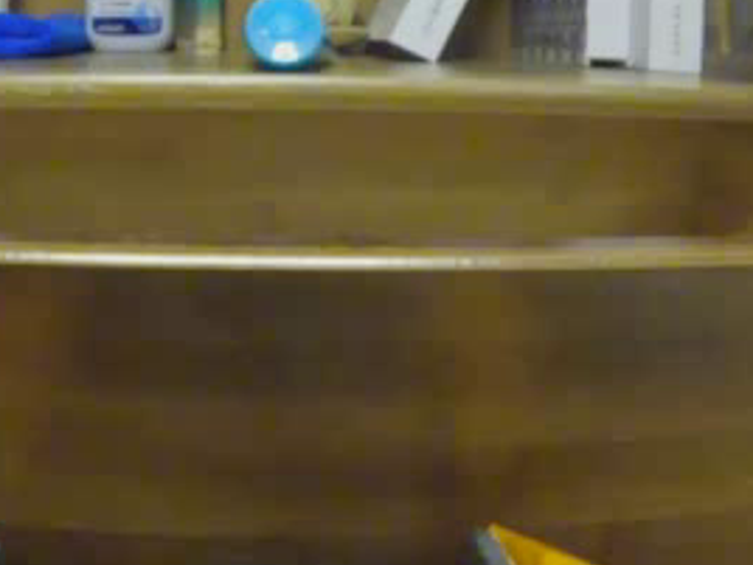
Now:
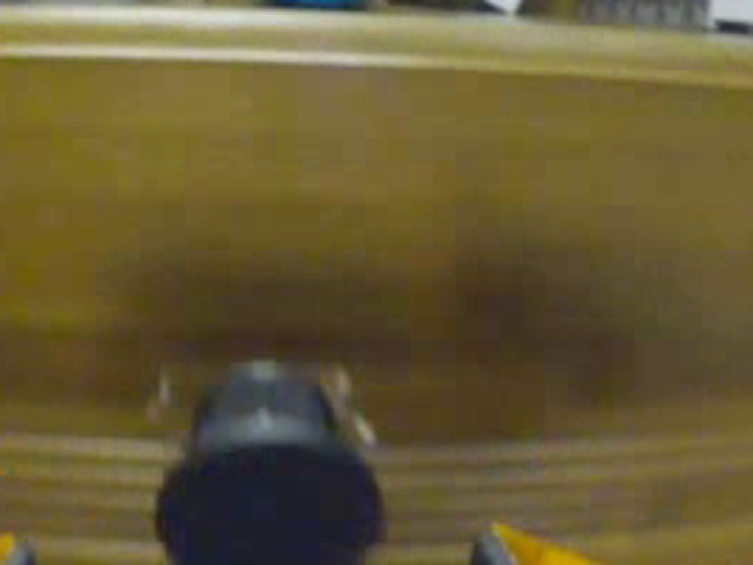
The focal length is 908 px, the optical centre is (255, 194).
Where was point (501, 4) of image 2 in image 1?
[427, 57]
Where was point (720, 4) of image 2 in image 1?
[594, 47]
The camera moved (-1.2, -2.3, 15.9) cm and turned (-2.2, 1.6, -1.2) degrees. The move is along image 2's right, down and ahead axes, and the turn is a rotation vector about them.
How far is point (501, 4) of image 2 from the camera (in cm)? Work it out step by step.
Same point in image 1: (427, 57)
Lens distortion: too large to triangulate
Depth by eye ≈ 33.3 cm
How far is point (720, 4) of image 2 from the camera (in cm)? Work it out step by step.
Same point in image 1: (594, 47)
Lens distortion: too large to triangulate
Depth by eye ≈ 34.5 cm
